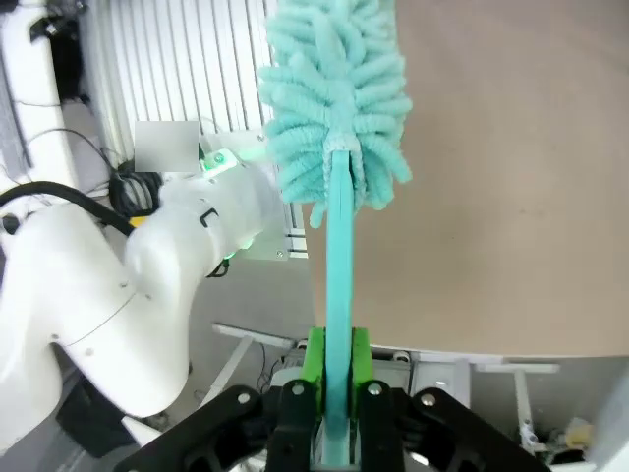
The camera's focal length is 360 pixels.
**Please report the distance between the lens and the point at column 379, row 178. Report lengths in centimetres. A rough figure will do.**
Close to 14 cm.

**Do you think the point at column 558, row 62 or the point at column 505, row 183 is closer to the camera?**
It's the point at column 558, row 62.

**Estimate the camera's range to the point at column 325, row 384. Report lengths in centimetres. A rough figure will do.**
12 cm or so.

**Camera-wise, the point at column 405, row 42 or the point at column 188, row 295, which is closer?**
Closer: the point at column 405, row 42

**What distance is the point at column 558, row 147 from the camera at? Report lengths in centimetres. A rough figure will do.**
Roughly 30 cm from the viewpoint.

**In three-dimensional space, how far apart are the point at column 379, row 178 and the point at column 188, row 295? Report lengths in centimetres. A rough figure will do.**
approx 33 cm

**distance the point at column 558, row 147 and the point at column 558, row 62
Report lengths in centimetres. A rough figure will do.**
9 cm

